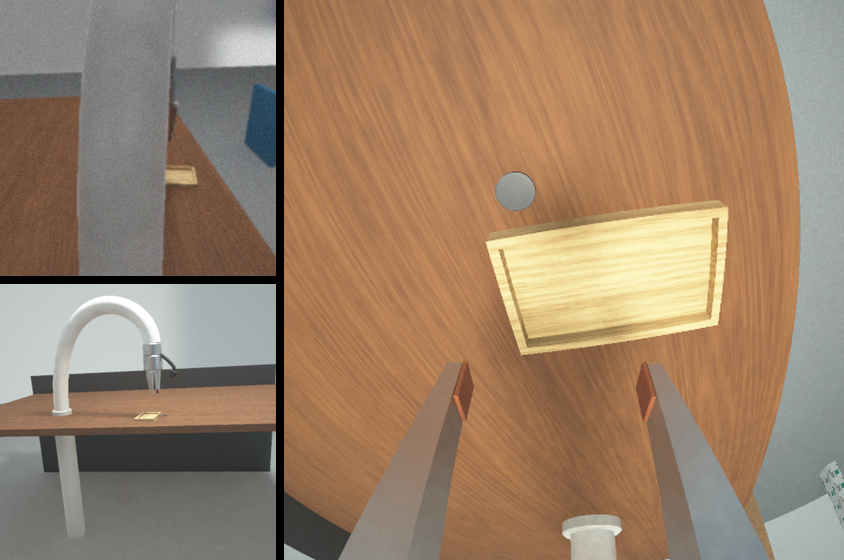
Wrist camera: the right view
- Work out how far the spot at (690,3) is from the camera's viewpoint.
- 110 mm.
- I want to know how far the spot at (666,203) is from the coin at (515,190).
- 78 mm.
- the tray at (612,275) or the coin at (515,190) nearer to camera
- The coin.
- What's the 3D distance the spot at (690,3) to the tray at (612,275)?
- 154 mm.
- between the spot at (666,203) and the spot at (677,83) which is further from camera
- The spot at (666,203).
